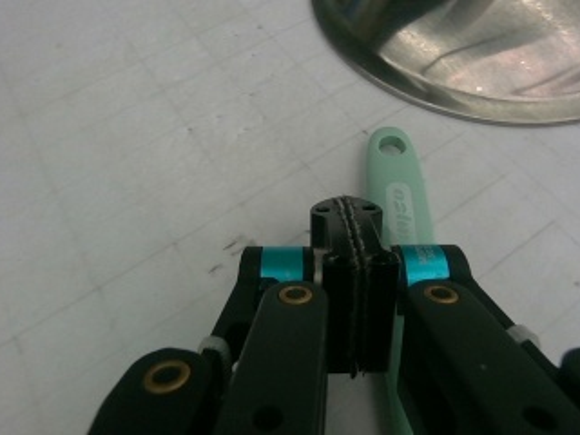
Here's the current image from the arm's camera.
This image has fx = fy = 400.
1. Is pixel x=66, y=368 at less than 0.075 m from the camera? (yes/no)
No.
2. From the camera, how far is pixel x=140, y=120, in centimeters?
About 13.9 cm.
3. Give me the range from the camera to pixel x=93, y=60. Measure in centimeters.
About 15.6 cm.
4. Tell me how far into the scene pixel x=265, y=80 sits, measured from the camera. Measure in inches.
About 5.7 in.
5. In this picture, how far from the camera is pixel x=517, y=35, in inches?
About 5.4 in.
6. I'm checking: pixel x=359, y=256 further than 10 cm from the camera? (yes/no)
No.
